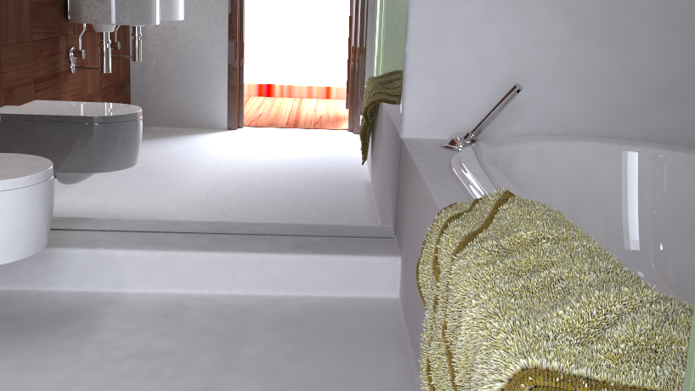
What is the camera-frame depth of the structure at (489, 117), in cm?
218.1
